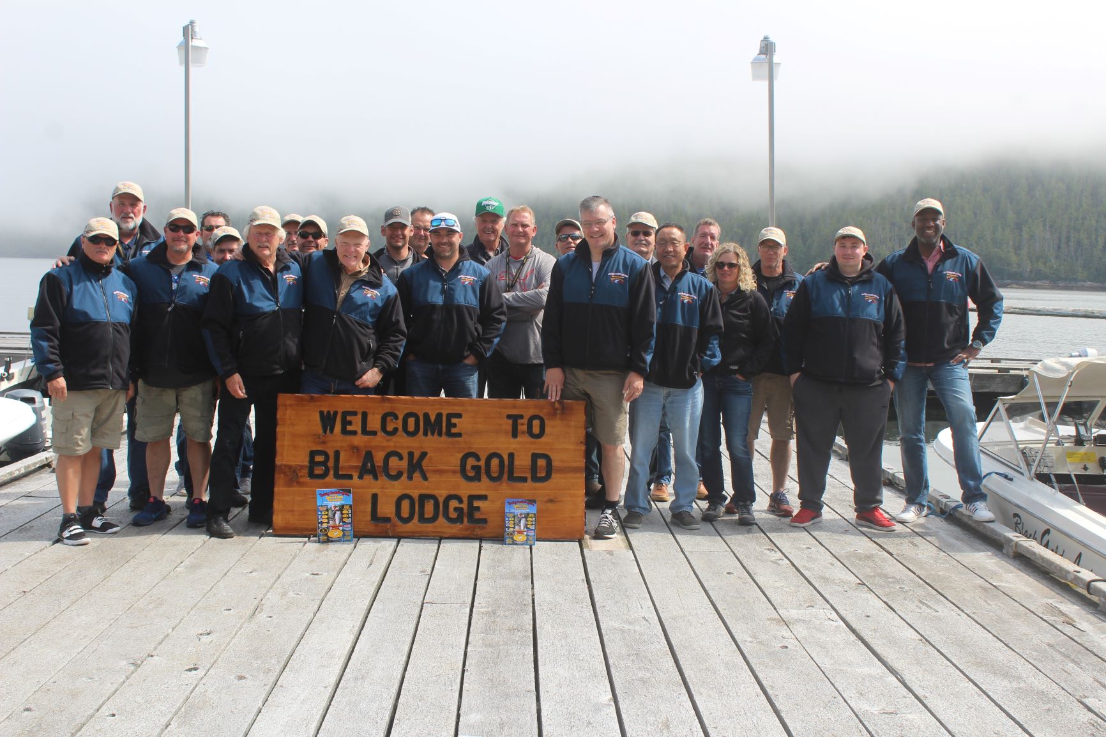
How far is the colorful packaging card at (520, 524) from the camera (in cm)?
522.3
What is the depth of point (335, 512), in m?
5.21
